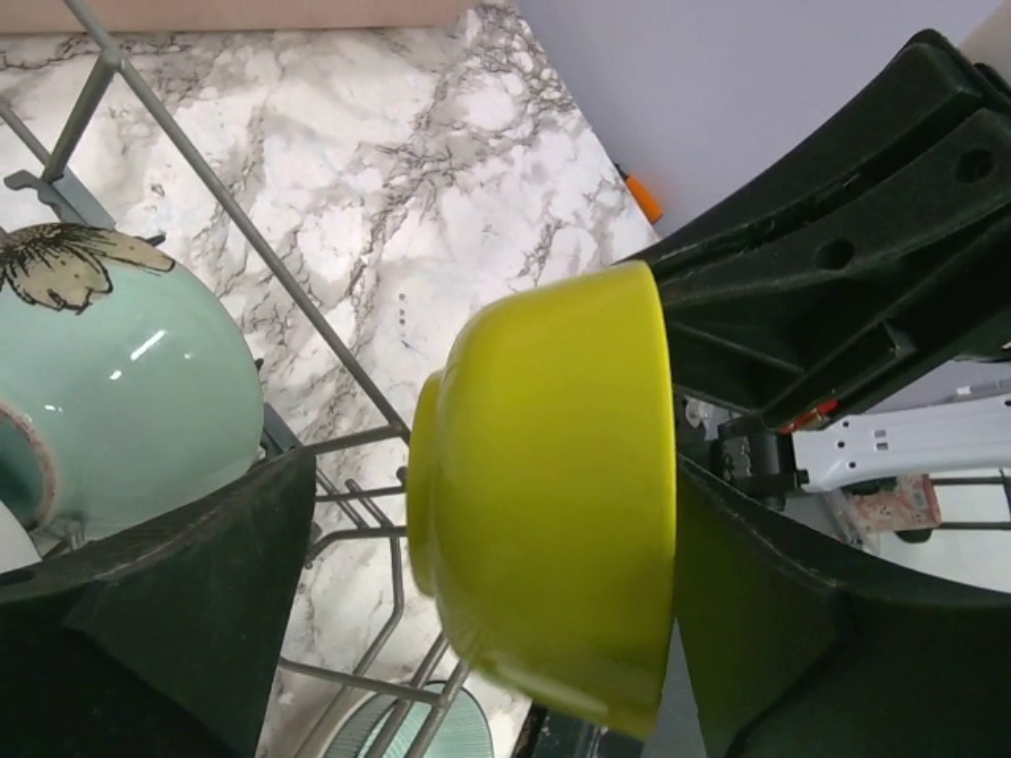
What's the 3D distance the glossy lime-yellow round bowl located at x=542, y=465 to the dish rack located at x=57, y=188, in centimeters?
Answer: I get 23.3 centimeters.
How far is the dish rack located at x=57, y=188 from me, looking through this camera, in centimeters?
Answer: Approximately 23.4 centimeters.
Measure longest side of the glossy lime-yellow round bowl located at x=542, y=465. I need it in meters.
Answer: It's about 0.088 meters long.
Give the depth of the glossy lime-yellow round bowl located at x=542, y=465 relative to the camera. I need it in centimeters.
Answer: It's roughly 11.6 centimeters from the lens.
